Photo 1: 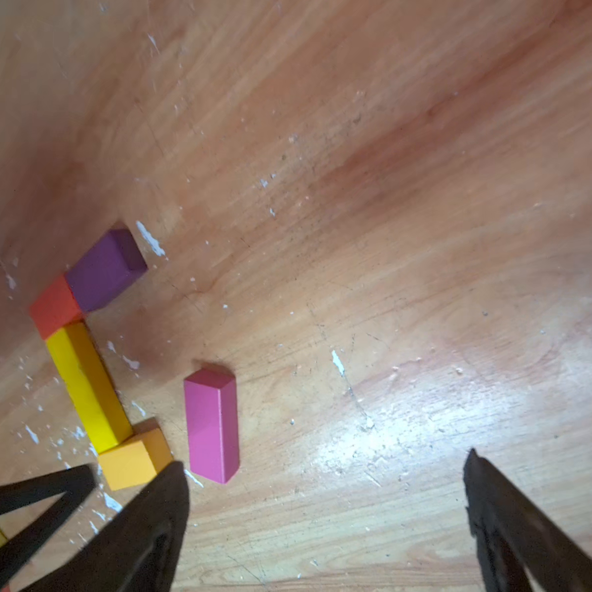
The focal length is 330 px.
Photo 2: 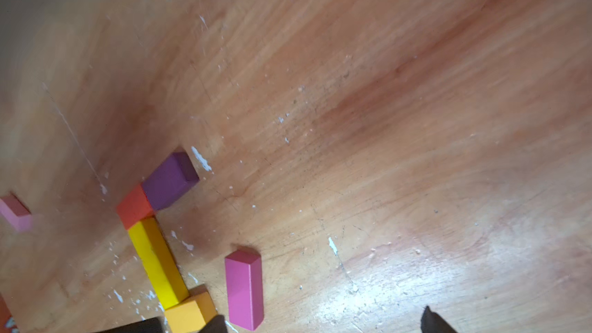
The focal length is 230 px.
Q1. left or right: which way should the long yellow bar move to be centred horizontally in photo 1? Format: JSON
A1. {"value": "right"}

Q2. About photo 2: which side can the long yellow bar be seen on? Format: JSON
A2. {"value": "left"}

